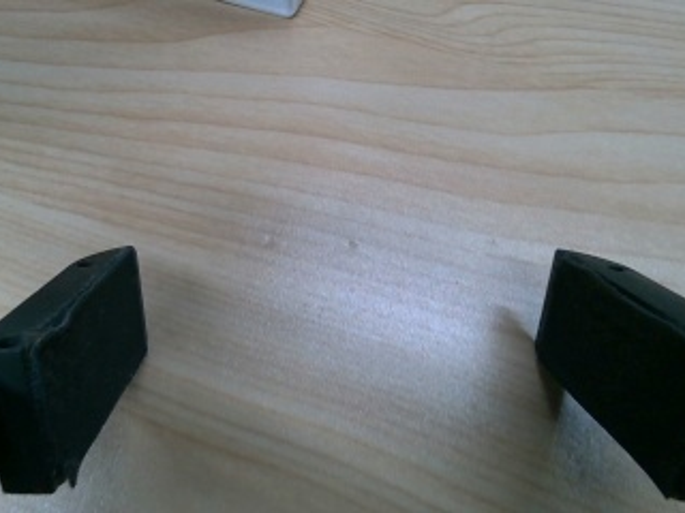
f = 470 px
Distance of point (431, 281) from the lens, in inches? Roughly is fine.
4 inches or so.

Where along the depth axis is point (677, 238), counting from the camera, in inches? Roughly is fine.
That's 5 inches.

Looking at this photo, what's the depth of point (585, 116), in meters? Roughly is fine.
About 0.13 meters.

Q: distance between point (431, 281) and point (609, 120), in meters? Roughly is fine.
They're about 0.07 meters apart.

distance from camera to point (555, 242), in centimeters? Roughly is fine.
Somewhere near 11 centimeters.

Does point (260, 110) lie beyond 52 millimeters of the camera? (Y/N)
Y

